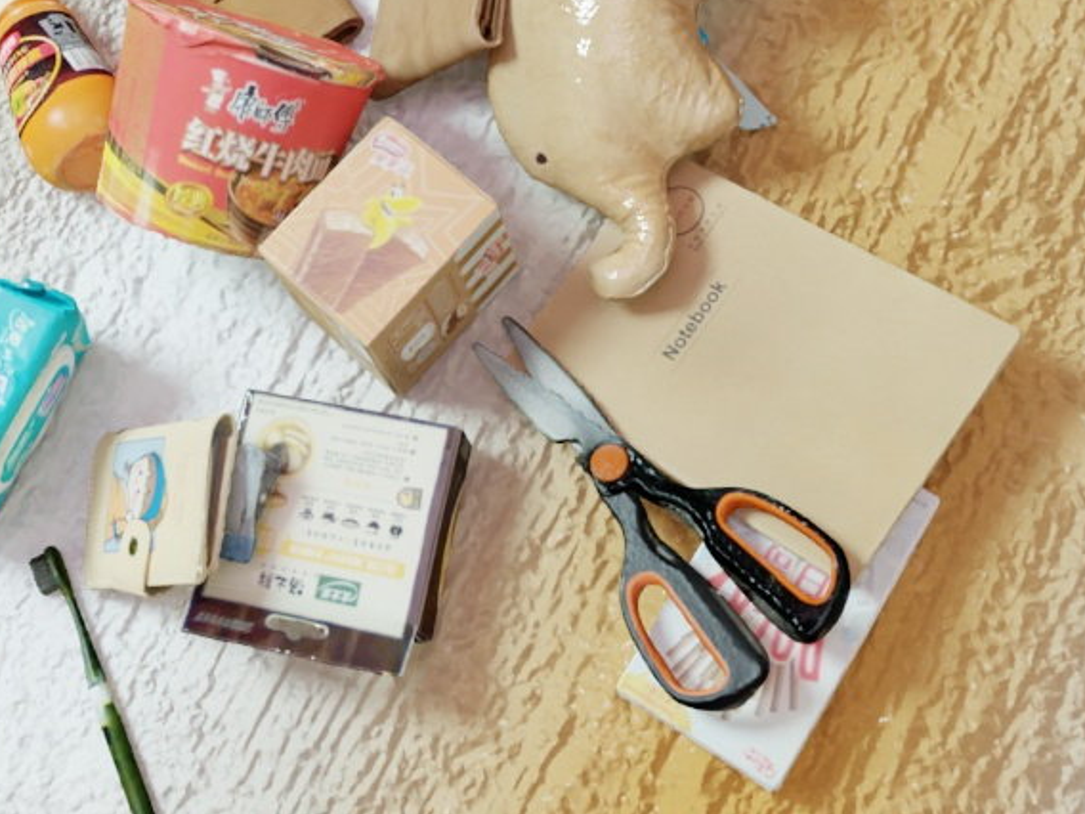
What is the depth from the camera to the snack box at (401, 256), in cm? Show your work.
Opposite edges: (466, 175), (323, 328)
True size parallel to the image plane ≈ 10.5 cm
Apparent size = √((466 - 323)² + (328 - 175)²) = 209 px
Focal length ≈ 1750 px
Distance from the camera = focal length · true size / apparent size = 1750 · 10.5 / 209 = 87.9 cm
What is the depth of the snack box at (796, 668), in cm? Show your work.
Opposite edges: (923, 488), (751, 781)
True size parallel to the image plane ≈ 15.9 cm
Apparent size = √((923 - 751)² + (781 - 488)²) = 340 px
Distance from the camera = focal length · true size / apparent size = 1750 · 15.9 / 340 = 81.8 cm
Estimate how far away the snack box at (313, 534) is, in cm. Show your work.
Opposite edges: (355, 407), (305, 659)
True size parallel to the image plane ≈ 12.6 cm
Apparent size = √((355 - 305)² + (659 - 407)²) = 257 px
Distance from the camera = focal length · true size / apparent size = 1750 · 12.6 / 257 = 85.8 cm
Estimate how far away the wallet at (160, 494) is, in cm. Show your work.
Opposite edges: (152, 425), (152, 595)
True size parallel to the image plane ≈ 8.3 cm
Apparent size = 595 - 425 = 170 px
Distance from the camera = focal length · true size / apparent size = 1750 · 8.3 / 170 = 85.4 cm
